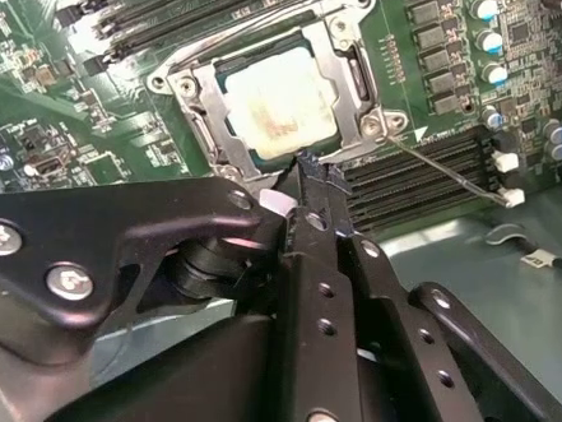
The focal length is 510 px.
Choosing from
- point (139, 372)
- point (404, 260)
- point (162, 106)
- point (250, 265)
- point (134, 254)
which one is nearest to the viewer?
point (139, 372)

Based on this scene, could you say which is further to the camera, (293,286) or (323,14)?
(323,14)

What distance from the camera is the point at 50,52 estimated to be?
0.215m

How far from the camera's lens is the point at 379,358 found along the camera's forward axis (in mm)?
93

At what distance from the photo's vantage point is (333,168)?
163 mm

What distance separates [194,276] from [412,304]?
0.159 feet

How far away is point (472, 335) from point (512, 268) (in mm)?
138

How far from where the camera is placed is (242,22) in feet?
0.683

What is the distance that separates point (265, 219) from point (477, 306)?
138mm

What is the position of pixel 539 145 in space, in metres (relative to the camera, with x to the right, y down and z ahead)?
(0.123, -0.031, 0.241)

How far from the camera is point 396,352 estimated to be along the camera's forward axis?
8.9cm

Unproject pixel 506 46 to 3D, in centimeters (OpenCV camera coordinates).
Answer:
(9.6, -7.0, 21.6)

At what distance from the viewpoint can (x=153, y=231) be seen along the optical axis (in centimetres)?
8.9

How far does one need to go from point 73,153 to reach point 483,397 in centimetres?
20.7

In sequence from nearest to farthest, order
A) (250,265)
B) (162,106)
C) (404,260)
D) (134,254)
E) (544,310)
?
(134,254) → (250,265) → (544,310) → (162,106) → (404,260)

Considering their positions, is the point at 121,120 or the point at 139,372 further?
the point at 121,120

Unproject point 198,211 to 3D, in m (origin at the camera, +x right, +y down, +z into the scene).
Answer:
(-0.016, 0.000, 0.101)

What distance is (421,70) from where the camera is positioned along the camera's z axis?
0.221 m

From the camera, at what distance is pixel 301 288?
89 millimetres

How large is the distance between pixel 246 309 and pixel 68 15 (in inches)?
6.27

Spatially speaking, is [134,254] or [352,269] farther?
[352,269]

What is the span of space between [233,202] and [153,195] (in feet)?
0.063

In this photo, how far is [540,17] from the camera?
0.210 meters
